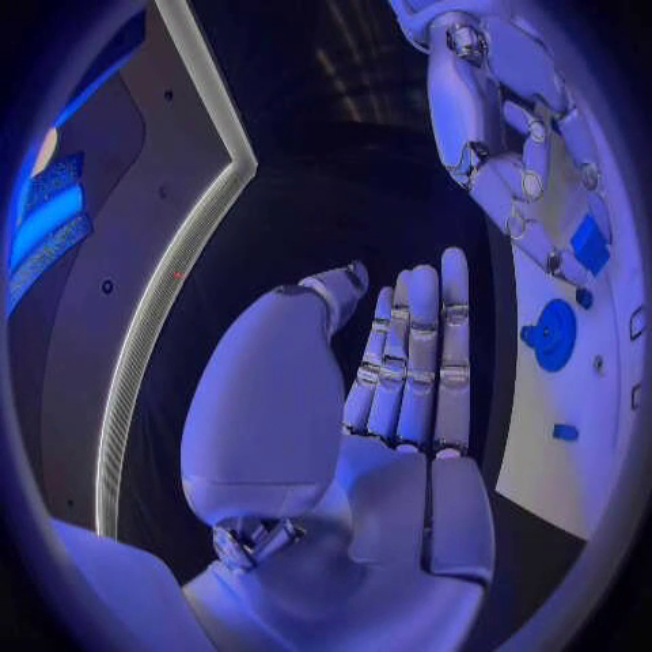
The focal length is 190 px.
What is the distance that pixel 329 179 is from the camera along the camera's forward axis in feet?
3.436

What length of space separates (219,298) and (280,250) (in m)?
0.371

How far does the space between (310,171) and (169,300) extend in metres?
1.137

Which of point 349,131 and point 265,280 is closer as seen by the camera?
point 265,280

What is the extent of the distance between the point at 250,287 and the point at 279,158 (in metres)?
1.082

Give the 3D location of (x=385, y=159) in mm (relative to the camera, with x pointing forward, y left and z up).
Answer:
(1048, -386, 920)

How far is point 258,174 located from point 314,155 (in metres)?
0.462

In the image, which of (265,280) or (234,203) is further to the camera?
(234,203)

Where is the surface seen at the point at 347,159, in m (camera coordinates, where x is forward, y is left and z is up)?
(1.103, -0.128, 0.939)

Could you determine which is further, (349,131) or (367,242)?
(349,131)

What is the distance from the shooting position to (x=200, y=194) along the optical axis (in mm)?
981

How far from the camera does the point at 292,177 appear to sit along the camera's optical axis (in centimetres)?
113.3

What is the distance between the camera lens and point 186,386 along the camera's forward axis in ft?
2.362

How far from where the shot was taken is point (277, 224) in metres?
0.972

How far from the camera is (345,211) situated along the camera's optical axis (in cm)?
91.9

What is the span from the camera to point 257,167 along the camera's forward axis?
1.312 m

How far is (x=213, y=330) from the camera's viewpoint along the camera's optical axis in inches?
31.32

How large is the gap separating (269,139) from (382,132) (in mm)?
907

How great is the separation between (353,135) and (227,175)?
3.280ft

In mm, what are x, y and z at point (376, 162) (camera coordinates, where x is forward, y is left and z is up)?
(1046, -324, 889)

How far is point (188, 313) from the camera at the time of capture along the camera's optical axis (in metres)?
0.859
